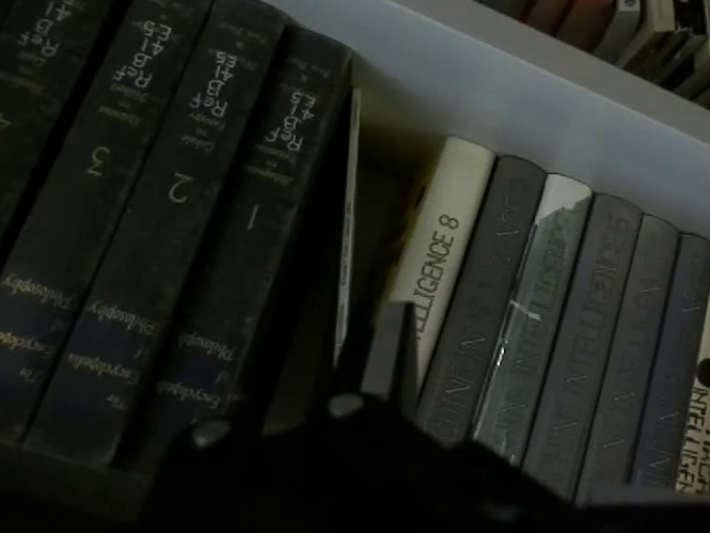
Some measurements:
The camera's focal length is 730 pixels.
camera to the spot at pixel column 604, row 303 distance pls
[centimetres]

52.8

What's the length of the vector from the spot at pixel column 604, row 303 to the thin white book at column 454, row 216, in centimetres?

13.1

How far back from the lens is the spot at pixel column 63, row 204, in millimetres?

435

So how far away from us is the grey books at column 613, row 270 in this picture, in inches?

21.0

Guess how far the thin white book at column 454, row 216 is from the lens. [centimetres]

53.8

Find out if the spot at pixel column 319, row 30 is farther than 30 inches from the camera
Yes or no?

no

